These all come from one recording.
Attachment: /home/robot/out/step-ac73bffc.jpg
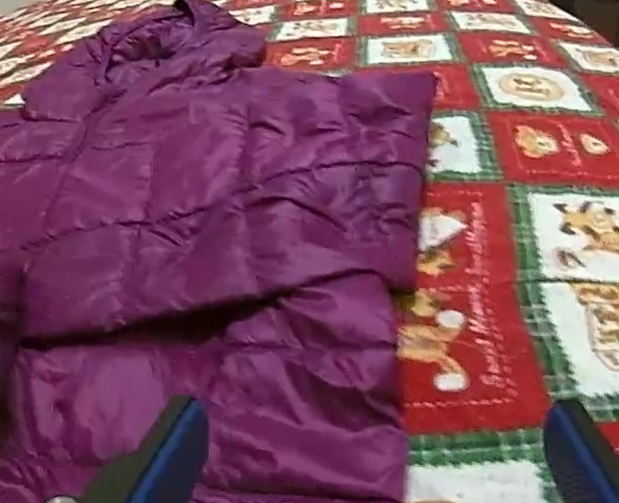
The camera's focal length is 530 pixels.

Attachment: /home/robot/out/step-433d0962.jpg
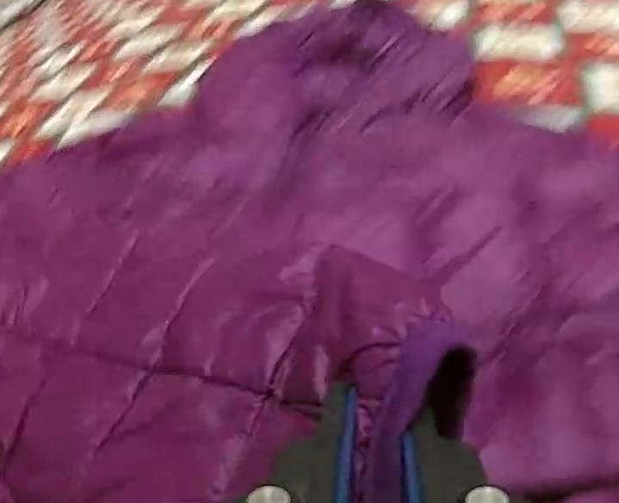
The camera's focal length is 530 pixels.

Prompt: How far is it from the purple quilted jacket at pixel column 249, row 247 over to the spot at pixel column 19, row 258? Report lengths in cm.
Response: Looks like 15.8 cm.

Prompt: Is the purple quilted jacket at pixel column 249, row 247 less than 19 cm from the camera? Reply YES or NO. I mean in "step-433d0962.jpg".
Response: NO

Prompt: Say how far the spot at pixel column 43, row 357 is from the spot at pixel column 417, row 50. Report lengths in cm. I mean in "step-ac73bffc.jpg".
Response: My estimate is 39.9 cm.

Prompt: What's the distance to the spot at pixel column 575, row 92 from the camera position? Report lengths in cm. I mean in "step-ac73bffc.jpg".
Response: About 35.9 cm.

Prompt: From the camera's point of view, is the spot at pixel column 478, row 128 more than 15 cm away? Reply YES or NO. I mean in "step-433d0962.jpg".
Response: YES

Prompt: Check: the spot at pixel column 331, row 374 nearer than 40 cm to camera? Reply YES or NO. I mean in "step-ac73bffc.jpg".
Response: YES

